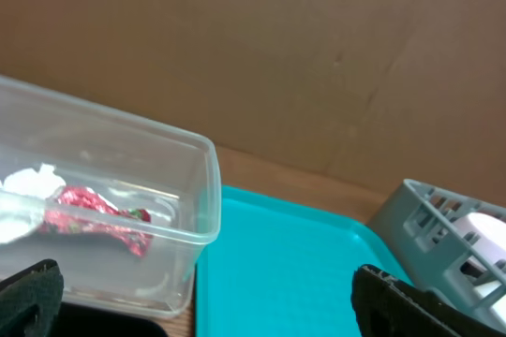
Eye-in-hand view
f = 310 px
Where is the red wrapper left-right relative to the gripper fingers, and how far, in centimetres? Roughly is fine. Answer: For the red wrapper: 13 centimetres to the left.
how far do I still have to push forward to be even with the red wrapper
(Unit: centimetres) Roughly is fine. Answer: Looks like 20 centimetres.
